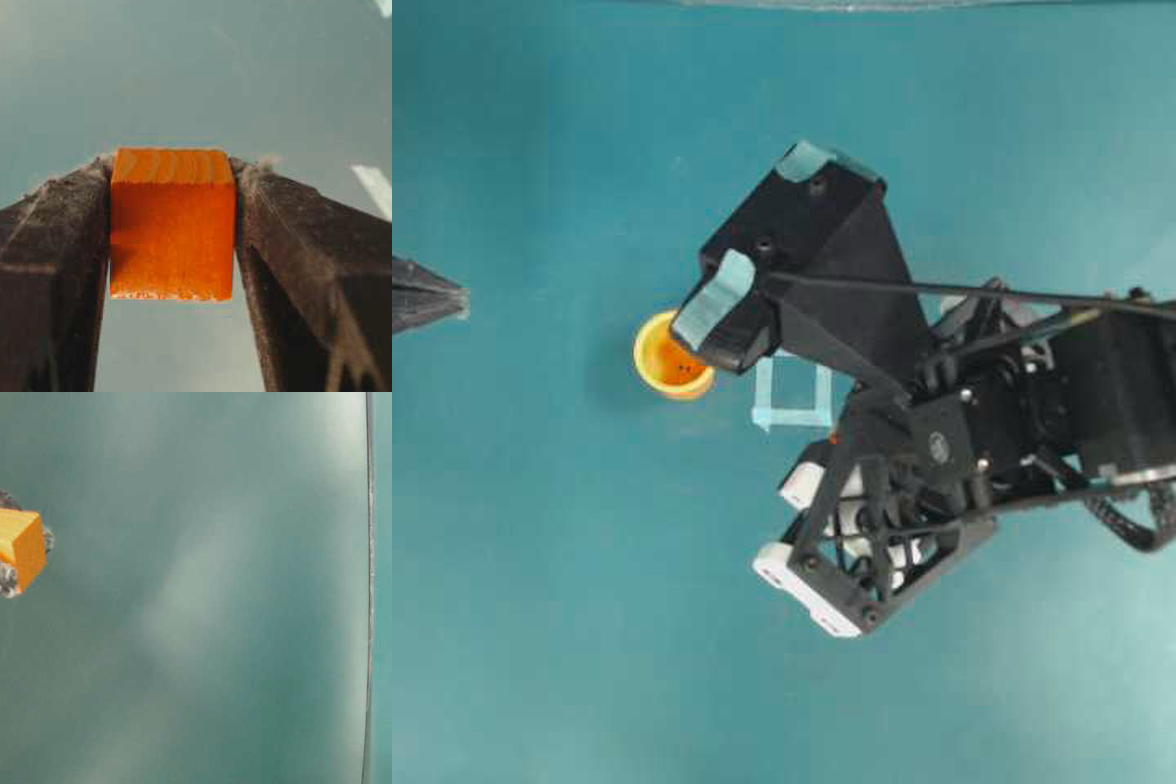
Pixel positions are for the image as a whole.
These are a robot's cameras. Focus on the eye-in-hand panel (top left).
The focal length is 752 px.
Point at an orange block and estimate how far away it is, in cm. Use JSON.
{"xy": [174, 224], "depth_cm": 13.4}
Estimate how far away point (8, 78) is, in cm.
48.1
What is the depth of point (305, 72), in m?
0.445
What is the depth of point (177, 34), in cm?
45.3
